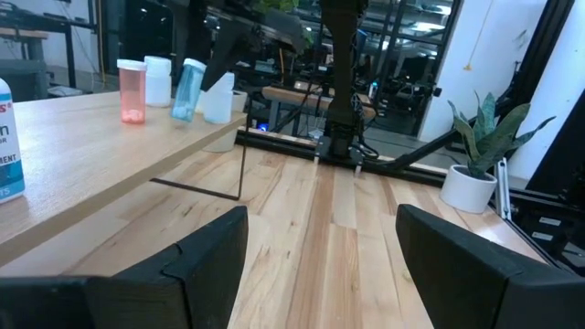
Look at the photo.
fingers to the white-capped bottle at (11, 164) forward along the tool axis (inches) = 1.6
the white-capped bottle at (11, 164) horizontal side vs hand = left
